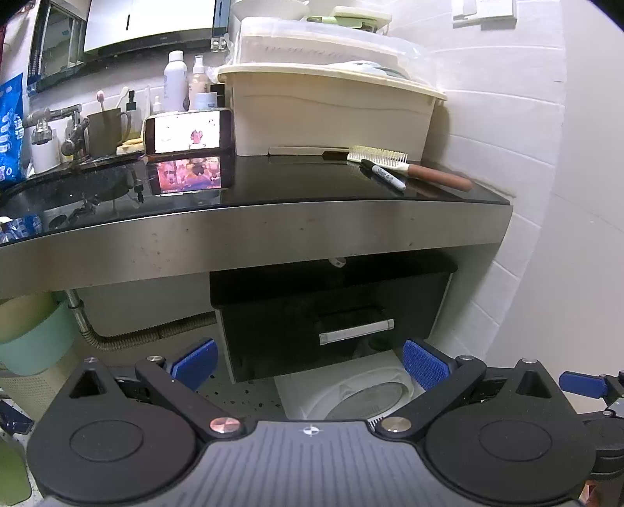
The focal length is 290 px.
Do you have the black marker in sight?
yes

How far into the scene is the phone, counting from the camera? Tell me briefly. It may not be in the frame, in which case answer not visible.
44.8 cm or so.

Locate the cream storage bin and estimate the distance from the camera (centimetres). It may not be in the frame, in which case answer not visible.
column 332, row 109, 43.3 cm

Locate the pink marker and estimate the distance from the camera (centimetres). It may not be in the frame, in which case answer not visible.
not visible

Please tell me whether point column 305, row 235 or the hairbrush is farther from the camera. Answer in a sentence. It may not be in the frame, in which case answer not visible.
The hairbrush is farther.

